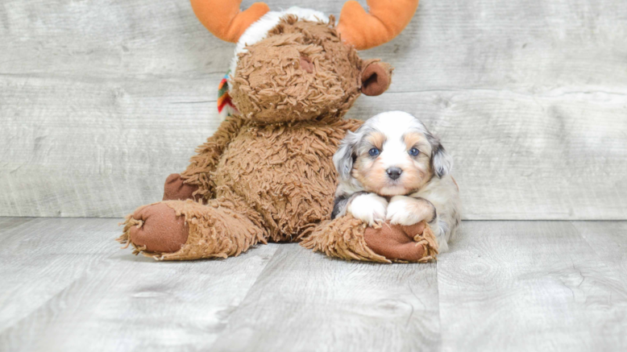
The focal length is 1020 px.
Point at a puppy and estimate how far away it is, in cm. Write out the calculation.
Location: (397, 176)
Edges: (344, 138), (458, 221)
Span in the image = sqrt((458 - 344)^2 + (221 - 138)^2) = 141 px
True span ≈ 16.0 cm
Depth = focal length * true span / span in the image = 1020 * 16.0 / 141 = 115.7 cm
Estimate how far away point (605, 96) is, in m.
1.362
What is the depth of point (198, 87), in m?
1.366
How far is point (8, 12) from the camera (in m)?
1.354
